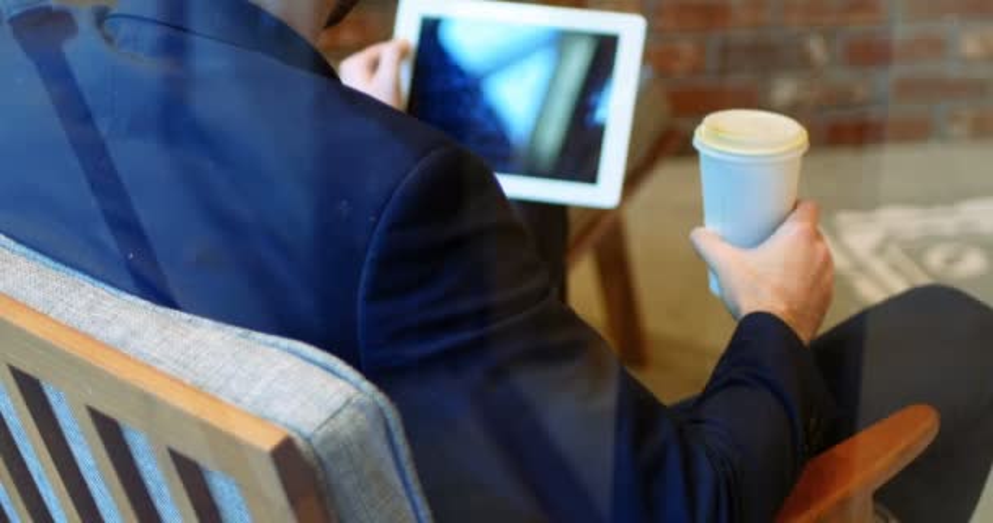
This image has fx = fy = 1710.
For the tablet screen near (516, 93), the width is 0.6 feet.
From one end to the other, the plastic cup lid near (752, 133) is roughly 0.3 feet.
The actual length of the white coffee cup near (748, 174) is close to 0.5 feet.
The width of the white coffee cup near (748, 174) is 0.3 feet.
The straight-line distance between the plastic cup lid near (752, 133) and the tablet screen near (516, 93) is 0.8 feet.
